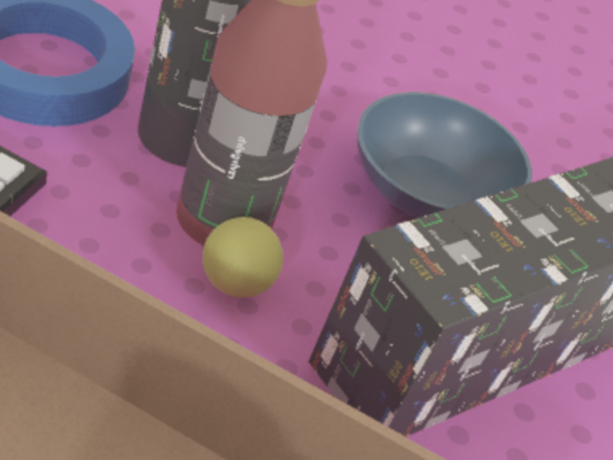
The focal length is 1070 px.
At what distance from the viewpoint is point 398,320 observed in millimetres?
491

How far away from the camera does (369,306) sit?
0.506 metres

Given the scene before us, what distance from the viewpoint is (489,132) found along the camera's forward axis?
699mm

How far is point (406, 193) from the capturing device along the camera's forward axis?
2.050 feet

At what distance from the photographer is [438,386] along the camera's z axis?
51.6 cm

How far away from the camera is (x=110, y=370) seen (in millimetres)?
500

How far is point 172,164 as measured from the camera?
64.2cm

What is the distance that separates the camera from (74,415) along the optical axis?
19.46 inches
